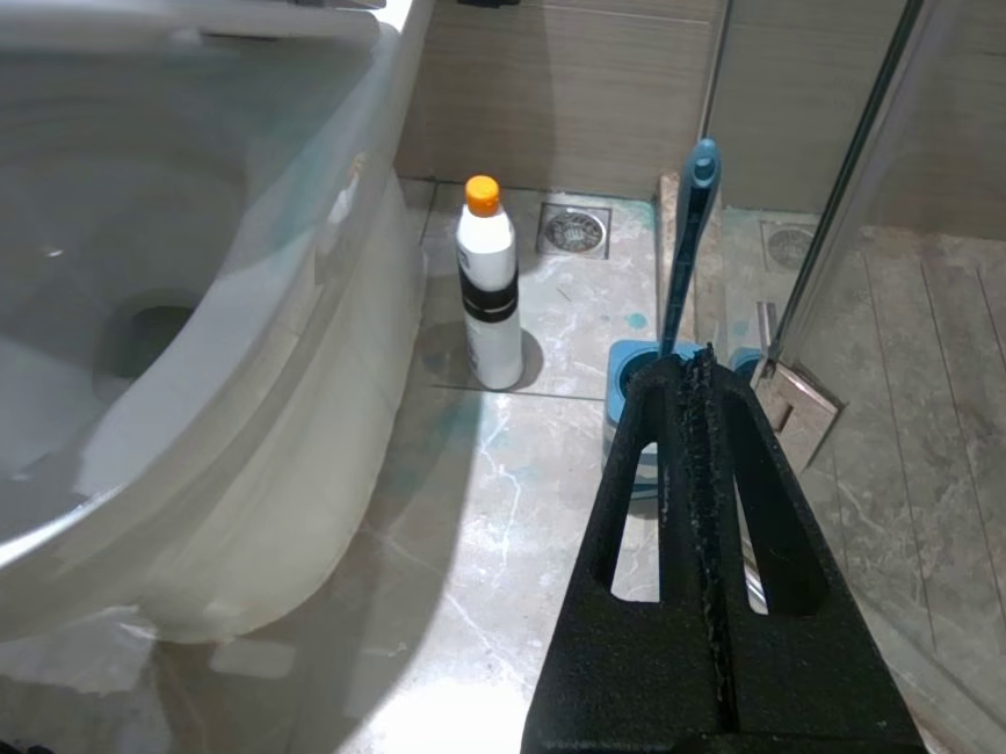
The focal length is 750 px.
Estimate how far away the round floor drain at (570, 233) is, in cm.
107.3
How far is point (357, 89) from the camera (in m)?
0.55
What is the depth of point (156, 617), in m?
0.65
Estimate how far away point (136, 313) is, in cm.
65.9
